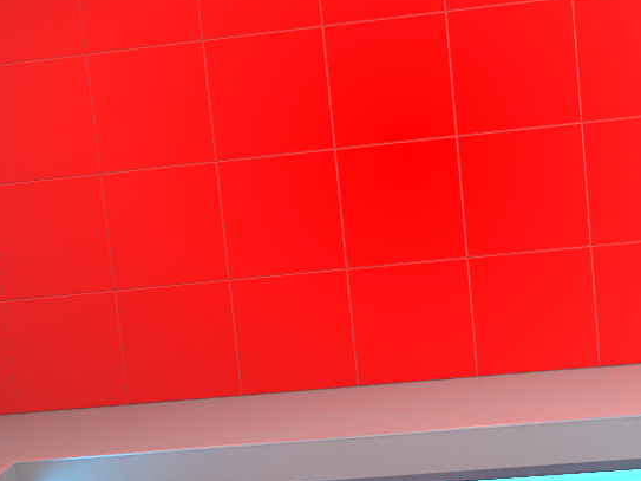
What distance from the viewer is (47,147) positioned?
4432 mm

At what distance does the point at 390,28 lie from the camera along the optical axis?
4.28m

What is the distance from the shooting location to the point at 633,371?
4.17 meters

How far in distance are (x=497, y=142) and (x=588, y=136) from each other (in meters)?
0.36

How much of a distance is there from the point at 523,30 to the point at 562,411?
1549mm

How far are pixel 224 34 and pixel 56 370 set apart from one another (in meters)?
1.61

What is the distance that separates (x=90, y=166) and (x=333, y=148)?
1033mm

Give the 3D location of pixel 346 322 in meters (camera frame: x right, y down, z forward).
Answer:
(0.11, 0.34, 4.39)

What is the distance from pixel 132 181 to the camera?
441cm

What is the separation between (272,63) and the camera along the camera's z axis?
14.2ft

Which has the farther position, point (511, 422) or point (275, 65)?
point (275, 65)

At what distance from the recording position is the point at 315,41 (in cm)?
431

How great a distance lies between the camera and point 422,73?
14.1 feet

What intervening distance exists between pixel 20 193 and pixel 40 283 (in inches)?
15.5

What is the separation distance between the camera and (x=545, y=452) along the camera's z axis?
11.7 ft

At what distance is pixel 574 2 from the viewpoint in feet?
13.8

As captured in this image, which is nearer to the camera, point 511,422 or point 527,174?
point 511,422

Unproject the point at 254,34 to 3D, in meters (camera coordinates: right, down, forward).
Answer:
(-0.27, -0.84, 4.32)

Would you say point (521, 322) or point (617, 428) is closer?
point (617, 428)

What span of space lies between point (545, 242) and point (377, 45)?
1058 mm

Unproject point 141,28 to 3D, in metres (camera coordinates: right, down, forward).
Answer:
(-0.74, -0.88, 4.36)
